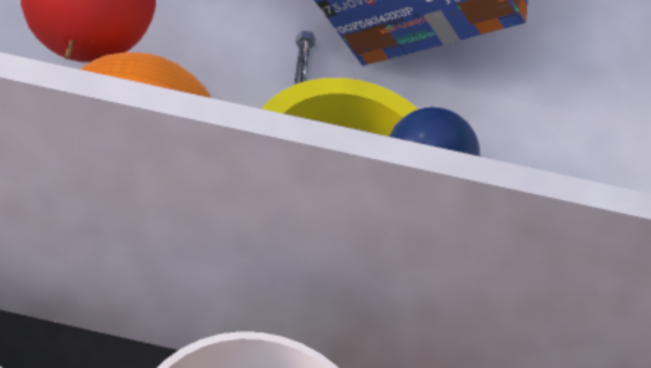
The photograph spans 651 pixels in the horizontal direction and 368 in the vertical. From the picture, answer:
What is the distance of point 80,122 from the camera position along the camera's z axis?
1.722ft

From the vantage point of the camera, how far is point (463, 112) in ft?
2.479

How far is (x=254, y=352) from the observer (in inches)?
21.41

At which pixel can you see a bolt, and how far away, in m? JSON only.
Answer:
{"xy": [304, 46], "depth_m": 0.756}

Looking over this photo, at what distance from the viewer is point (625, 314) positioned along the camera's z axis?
0.570m

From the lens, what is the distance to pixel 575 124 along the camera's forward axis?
0.763 meters

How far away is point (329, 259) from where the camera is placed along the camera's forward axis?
1.876 ft

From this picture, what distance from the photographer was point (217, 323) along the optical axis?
62.5cm
